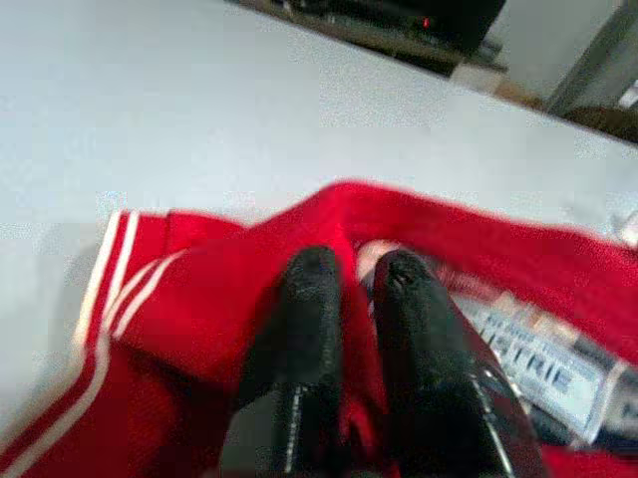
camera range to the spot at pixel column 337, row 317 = 7.1 cm
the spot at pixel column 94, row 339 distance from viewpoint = 11.1 cm
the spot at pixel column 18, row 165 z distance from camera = 18.1 cm
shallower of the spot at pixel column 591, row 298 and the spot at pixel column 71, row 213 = the spot at pixel column 591, row 298
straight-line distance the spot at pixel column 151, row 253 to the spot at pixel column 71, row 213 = 5.3 cm
